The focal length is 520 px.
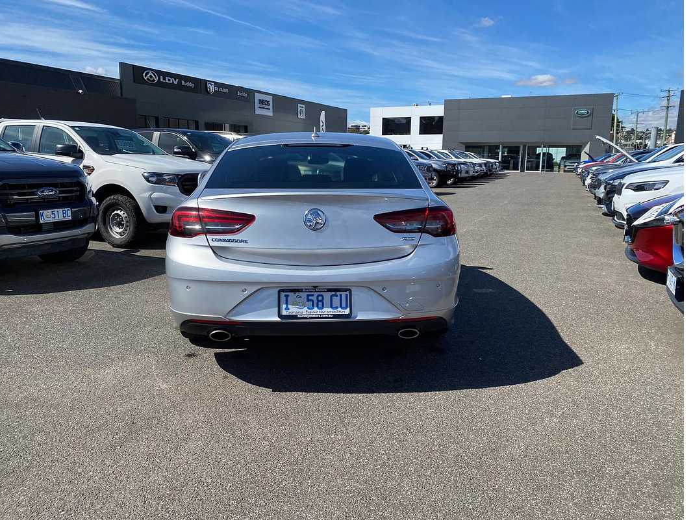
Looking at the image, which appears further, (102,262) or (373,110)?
(373,110)

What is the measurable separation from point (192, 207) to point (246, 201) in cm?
35

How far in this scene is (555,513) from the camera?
2199 mm

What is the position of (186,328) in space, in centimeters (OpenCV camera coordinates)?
(-99, 42, 319)

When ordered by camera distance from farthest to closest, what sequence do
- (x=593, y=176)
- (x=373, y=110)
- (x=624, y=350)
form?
1. (x=373, y=110)
2. (x=593, y=176)
3. (x=624, y=350)

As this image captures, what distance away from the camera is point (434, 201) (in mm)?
3297

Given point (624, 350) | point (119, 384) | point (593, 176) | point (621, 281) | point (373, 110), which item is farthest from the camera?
point (373, 110)

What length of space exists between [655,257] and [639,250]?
0.23m

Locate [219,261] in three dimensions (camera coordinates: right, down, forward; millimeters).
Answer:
(-751, 10, 3046)

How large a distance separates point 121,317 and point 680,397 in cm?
425

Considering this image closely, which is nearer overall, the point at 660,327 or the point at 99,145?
the point at 660,327

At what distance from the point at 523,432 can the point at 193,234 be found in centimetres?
218

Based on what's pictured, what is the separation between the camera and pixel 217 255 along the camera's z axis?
10.1ft

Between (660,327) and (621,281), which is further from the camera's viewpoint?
(621,281)

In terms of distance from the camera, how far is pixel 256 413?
2990 mm

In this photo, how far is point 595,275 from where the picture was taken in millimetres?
6235

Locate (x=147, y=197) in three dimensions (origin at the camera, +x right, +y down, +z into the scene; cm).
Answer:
(-278, -86, 717)

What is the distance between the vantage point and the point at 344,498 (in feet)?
7.49

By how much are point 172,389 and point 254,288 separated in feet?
2.97

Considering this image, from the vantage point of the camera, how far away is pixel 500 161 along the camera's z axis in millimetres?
52303

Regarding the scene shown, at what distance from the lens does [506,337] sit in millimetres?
4159

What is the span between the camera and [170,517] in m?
2.15

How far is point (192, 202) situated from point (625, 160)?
61.9 ft
